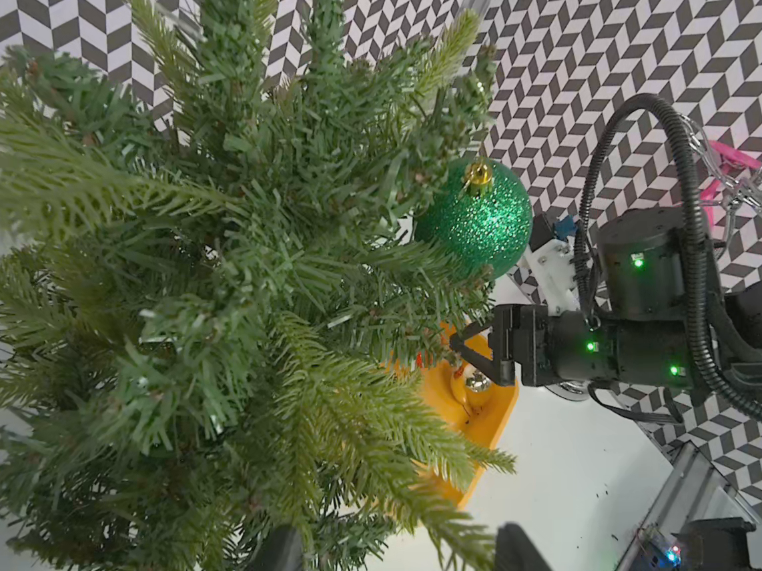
Operator: Estimate the straight-line distance from the gripper tips to the green ornament. [cm] No need to be exact. Just the number.
Robot: 13
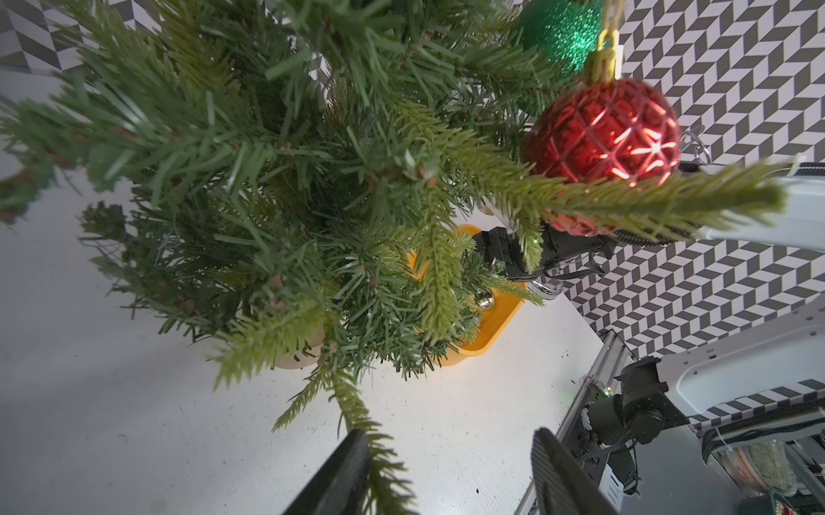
Operator: Estimate the straight-line distance from the gripper tips to the green ornament. [cm] No need to be exact. Just the number.
Robot: 18
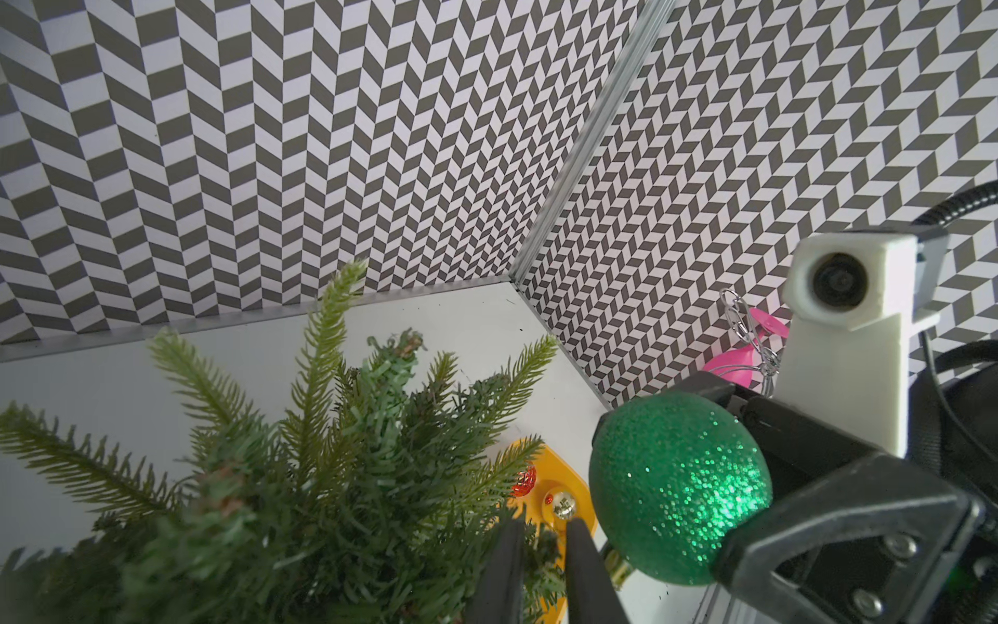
Operator: Estimate the straight-line distance from the gripper tips to the glittery green ornament. [cm] No need to be exact. Just the number.
Robot: 5
